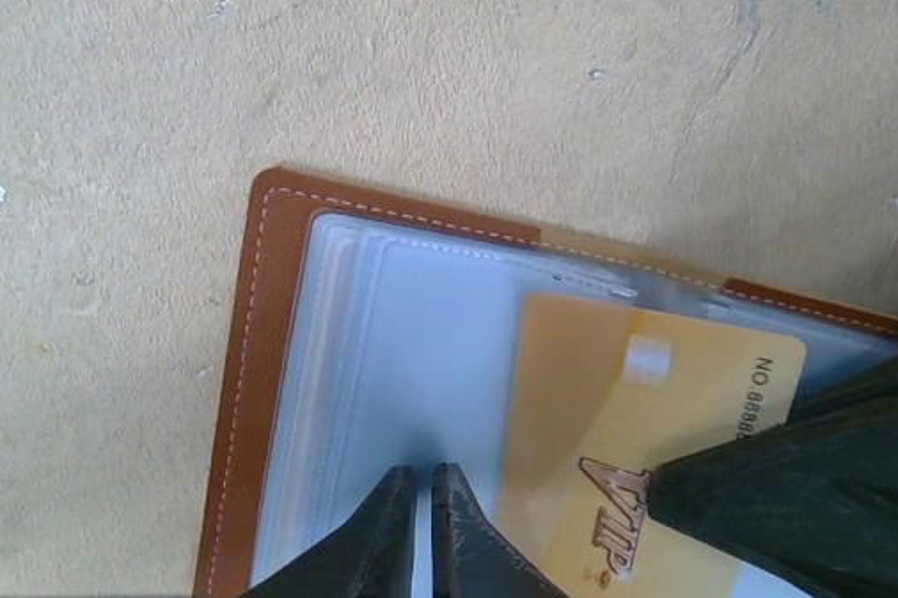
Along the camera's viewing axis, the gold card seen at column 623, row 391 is 146 mm out.
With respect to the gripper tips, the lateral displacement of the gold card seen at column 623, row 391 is 42 mm to the right.
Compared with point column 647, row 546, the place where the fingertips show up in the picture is higher.
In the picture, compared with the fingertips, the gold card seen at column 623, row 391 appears higher.
